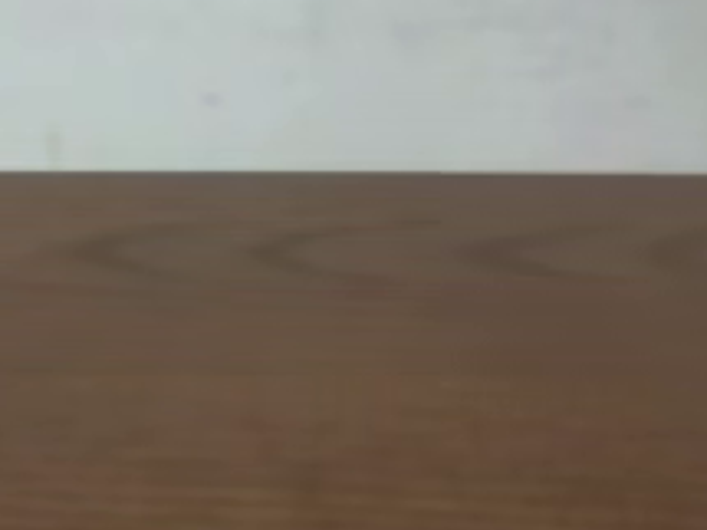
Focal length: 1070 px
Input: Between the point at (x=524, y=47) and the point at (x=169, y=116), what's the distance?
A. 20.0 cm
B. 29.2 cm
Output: A
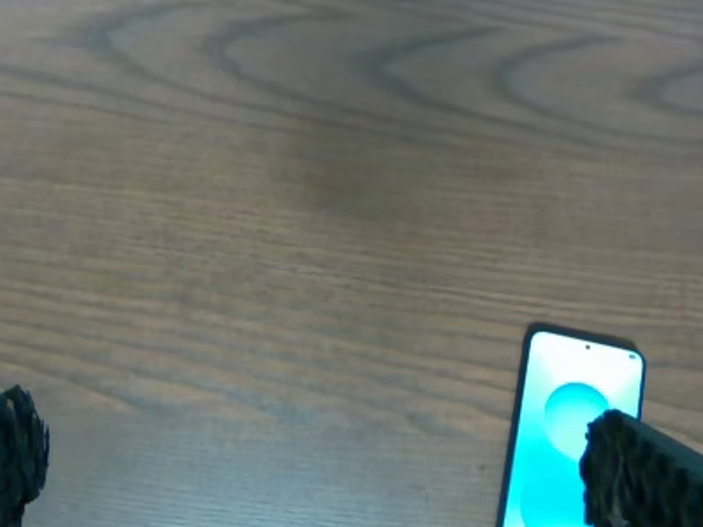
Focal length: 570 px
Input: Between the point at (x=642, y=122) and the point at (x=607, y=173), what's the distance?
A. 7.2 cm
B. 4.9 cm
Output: B
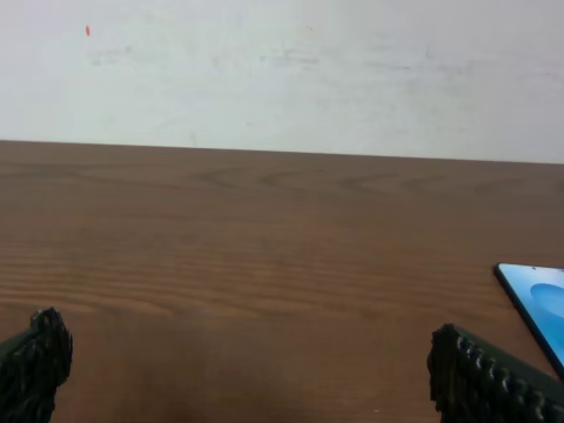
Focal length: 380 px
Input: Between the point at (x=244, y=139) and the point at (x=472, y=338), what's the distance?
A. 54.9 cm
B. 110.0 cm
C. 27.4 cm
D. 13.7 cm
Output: A
